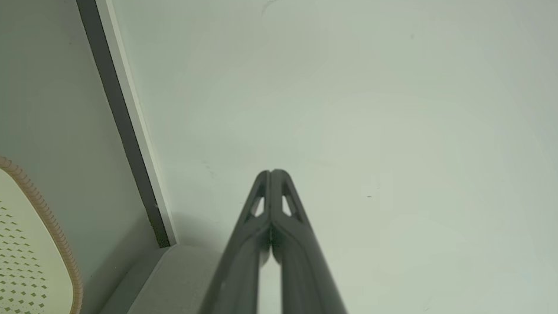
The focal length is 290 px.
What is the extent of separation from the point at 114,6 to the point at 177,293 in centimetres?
54.3

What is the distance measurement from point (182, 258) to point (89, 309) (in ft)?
0.69

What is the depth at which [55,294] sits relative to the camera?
0.37m

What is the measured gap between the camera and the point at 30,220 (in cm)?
33.6

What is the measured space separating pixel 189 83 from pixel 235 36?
0.425 ft

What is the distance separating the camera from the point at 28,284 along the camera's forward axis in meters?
0.37

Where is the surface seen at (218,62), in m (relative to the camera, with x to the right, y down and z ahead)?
(-0.109, -0.169, 0.519)

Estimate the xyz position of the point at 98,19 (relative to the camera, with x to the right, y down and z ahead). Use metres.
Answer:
(-0.313, -0.240, 0.490)

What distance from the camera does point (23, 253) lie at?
362 mm

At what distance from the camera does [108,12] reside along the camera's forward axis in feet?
1.58

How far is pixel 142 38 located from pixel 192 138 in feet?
0.68

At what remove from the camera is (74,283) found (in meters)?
0.38

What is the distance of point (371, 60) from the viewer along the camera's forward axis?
0.46 meters

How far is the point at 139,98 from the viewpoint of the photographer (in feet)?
1.88

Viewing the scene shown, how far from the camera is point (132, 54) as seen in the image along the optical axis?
1.724ft

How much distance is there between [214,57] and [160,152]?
0.26 metres

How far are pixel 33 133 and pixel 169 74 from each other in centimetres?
24.7

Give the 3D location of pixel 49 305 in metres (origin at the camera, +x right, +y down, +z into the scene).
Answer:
(-0.314, 0.202, 0.359)
